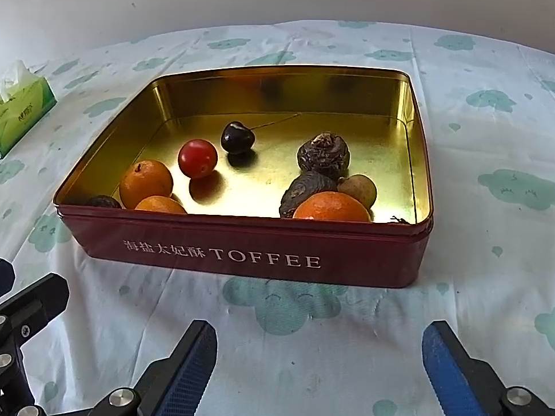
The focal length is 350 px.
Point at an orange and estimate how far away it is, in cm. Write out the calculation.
Location: (331, 208)
Edges: (300, 205), (365, 208)
Apparent size = √((365 − 300)² + (208 − 205)²) = 65 px
Physical size ≈ 3.4 cm
Depth = focal length × physical size ÷ apparent size = 350 × 3.4 ÷ 65 = 18.3 cm
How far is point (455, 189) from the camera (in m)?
0.244
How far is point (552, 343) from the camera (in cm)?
16.3
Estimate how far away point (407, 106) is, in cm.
26.8
